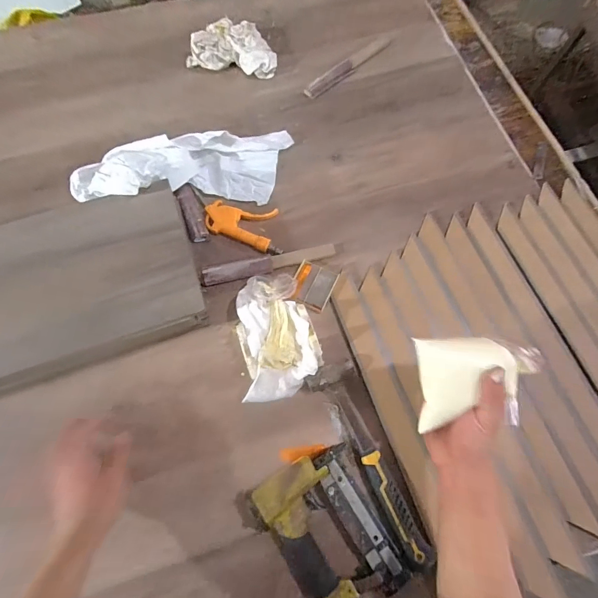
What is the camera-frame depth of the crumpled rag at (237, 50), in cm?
73.2
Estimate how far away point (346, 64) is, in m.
0.74
